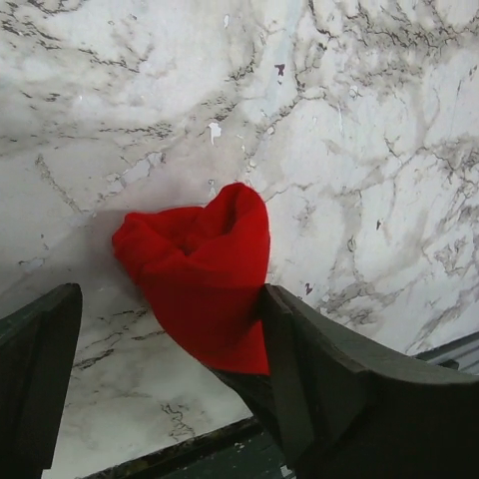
How much lateral travel brings the tool tip in line with the cloth at [197, 259] in centimeters? Just the number. Count right as positive. Answer: 1
